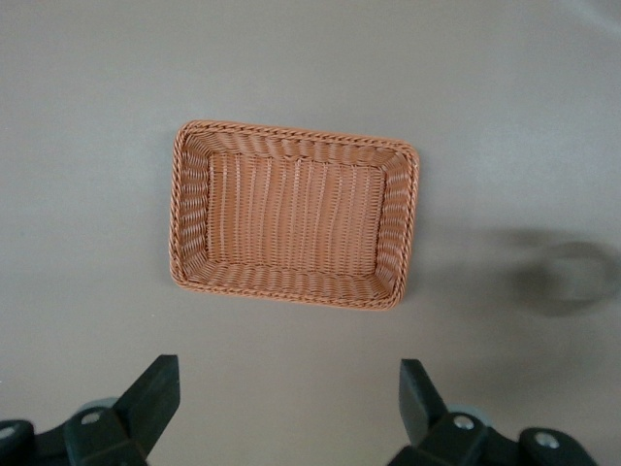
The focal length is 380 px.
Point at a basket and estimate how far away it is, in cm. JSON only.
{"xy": [287, 214], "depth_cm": 58.9}
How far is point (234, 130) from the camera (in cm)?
51.6
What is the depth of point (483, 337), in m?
0.609
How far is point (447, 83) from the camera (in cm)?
56.2
